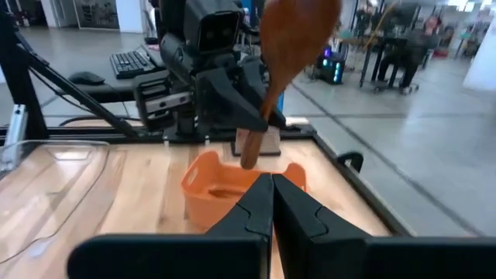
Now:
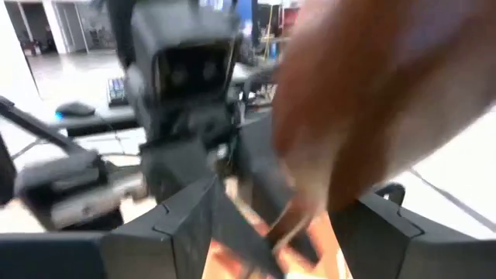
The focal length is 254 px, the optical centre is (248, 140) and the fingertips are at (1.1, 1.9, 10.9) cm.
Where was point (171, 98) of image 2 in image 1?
[204, 50]
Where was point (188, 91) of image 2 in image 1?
[214, 46]
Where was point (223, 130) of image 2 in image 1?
[233, 67]
